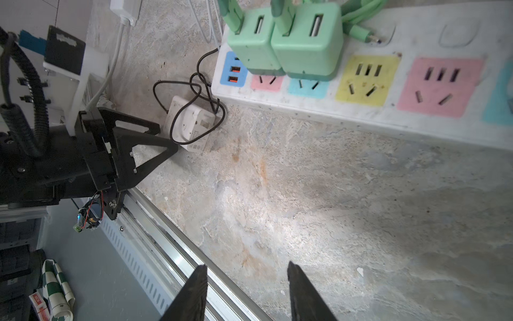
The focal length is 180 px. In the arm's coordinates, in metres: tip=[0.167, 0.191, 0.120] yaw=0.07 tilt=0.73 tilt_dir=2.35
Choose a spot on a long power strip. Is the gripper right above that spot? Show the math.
Long power strip: at (423, 87)
Spot straight below the gripper: (298, 229)
Offset right in the image ≈ 0.095 m
Offset up in the image ≈ 0.105 m
Image right, in the arm's axes = (cos(yaw), sin(yaw)) = (cos(0.07), sin(0.07)) = (0.998, 0.070)
Image up, in the arm's axes = (-sin(yaw), cos(yaw)) = (-0.070, 0.998)
Move = offset right × image right + offset up × image up = 0.095 × (0.998, 0.070) + 0.105 × (-0.070, 0.998) = (0.087, 0.111) m
New position = tip + move = (0.167, 0.191) + (0.087, 0.111) = (0.254, 0.302) m
Distance to move = √(0.087² + 0.111²) = 0.141 m
Lined up (within 0.02 m)? 0.141 ≥ 0.02, so no
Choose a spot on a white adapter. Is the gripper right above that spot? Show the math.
White adapter: at (195, 121)
Spot straight below the gripper: (298, 229)
Offset right in the image ≈ -0.119 m
Offset up in the image ≈ 0.121 m
Image right, in the arm's axes = (cos(yaw), sin(yaw)) = (cos(0.07), sin(0.07)) = (0.998, 0.070)
Image up, in the arm's axes = (-sin(yaw), cos(yaw)) = (-0.070, 0.998)
Move = offset right × image right + offset up × image up = -0.119 × (0.998, 0.070) + 0.121 × (-0.070, 0.998) = (-0.127, 0.112) m
New position = tip + move = (0.167, 0.191) + (-0.127, 0.112) = (0.040, 0.303) m
Distance to move = √((-0.127)² + 0.112²) = 0.169 m
Lined up (within 0.02 m)? 0.169 ≥ 0.02, so no
